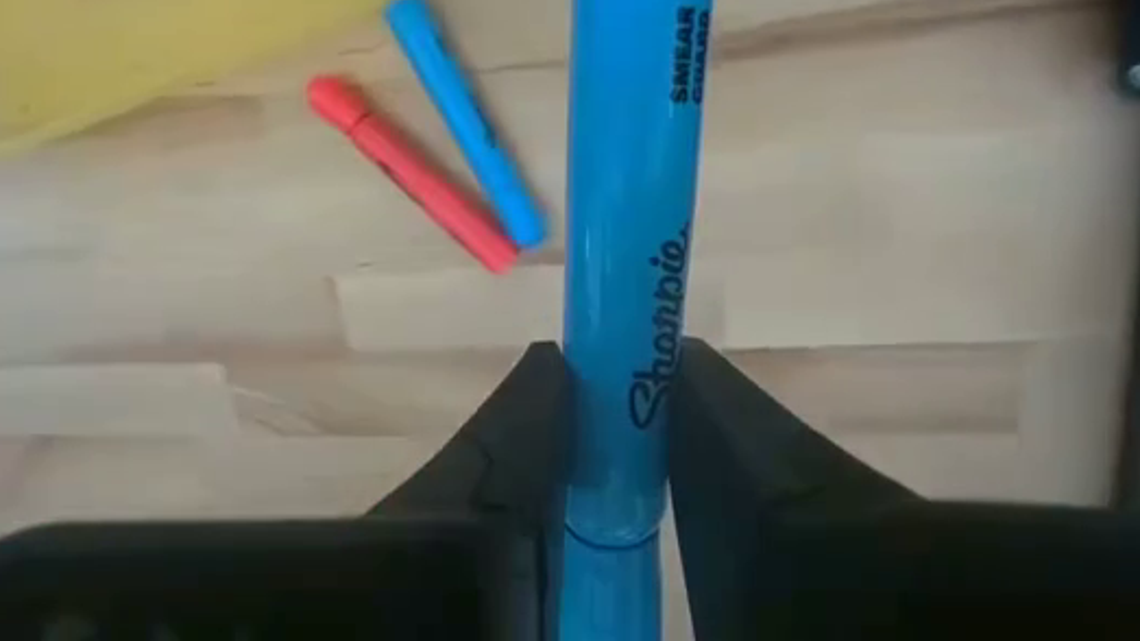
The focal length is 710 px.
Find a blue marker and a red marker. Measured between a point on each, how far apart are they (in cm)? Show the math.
Blue marker: at (408, 9), depth ≈ 29.8 cm
Red marker: at (336, 99), depth ≈ 31.7 cm
Offset across the image ≈ 4.9 cm
Depth offset = 31.7 - 29.8 = 1.9 cm
Distance = sqrt(offset across the image^2 + depth offset^2) = sqrt(4.9^2 + 1.9^2) = 5.3 cm
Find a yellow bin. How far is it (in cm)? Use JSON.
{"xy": [3, 55], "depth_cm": 35.9}
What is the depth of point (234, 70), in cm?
33.7
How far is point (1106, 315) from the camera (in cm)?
29.4
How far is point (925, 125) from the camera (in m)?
0.286
